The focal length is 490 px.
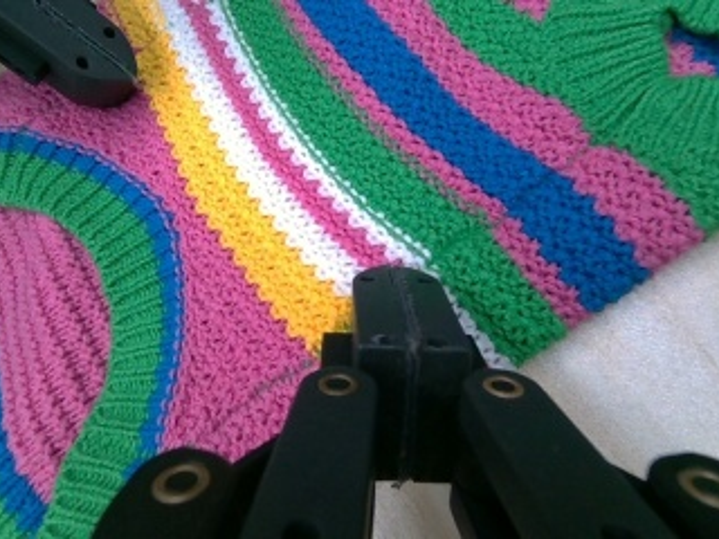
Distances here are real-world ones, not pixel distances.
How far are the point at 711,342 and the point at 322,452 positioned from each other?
89mm

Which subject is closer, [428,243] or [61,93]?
[428,243]

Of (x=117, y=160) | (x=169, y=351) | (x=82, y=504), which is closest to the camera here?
(x=82, y=504)

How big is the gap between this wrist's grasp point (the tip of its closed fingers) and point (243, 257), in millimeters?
37

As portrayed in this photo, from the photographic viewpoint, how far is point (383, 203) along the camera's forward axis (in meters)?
0.111

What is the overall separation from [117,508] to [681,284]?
111mm

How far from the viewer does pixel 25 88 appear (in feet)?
0.504

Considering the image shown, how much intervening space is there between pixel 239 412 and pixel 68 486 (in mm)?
51

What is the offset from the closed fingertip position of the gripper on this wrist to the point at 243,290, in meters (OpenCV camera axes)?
(-0.033, -0.001, 0.007)

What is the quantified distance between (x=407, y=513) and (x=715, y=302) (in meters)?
0.078

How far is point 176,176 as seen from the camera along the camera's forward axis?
5.29 inches

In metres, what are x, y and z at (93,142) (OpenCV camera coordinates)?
(-0.080, -0.038, 0.143)

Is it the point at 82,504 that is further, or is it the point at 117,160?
the point at 117,160

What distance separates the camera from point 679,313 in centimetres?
10.4

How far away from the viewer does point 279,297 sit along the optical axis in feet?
0.385

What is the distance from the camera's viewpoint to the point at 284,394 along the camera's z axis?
0.299ft

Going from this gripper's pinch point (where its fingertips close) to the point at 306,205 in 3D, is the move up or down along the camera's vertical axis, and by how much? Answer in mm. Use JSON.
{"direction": "up", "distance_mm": 23}

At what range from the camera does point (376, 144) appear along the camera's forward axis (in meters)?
0.123

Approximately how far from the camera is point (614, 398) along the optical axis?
10.2 cm

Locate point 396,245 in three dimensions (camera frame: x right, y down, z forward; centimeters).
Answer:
(0.7, -0.5, 9.7)

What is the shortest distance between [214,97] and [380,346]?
99 millimetres

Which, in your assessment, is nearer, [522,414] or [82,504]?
[522,414]

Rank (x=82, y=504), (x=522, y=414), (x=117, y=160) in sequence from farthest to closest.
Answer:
(x=117, y=160) > (x=82, y=504) > (x=522, y=414)

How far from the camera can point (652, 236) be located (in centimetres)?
10.3

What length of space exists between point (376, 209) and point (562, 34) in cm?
6.3

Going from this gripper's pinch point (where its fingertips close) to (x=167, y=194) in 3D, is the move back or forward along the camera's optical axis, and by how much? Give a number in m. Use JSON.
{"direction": "forward", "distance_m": 0.021}

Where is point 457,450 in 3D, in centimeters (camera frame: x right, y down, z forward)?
(1.5, 2.7, 7.4)
